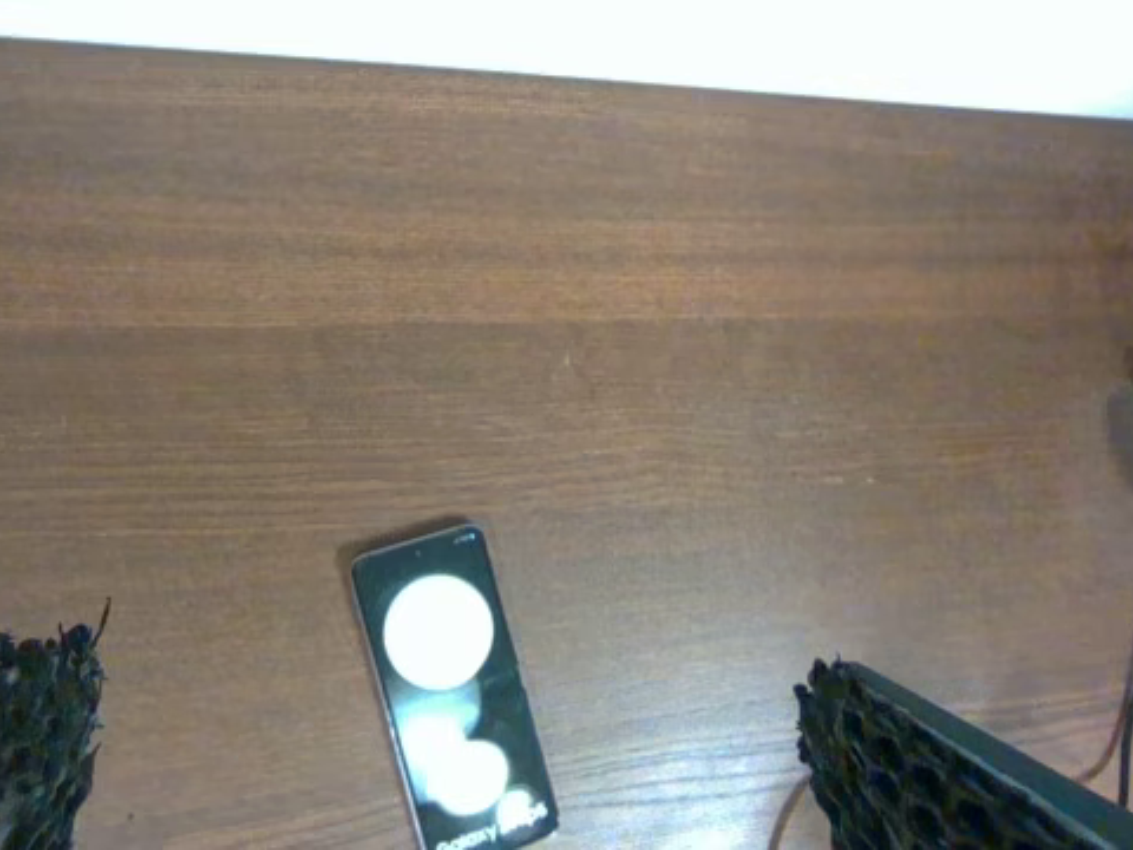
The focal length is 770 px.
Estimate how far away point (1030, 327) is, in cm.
51.7
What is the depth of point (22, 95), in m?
0.376
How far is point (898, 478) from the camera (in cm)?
47.6
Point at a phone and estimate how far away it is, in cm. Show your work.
Pixel: (473, 766)
Endpoints: (387, 713), (519, 678)
Size in pixels = sqrt((519 - 387)^2 + (713 - 678)^2) = 137 px
Physical size: about 7.0 cm
Depth = focal length * physical size / size in pixels = 770 * 7.0 / 137 = 39.3 cm
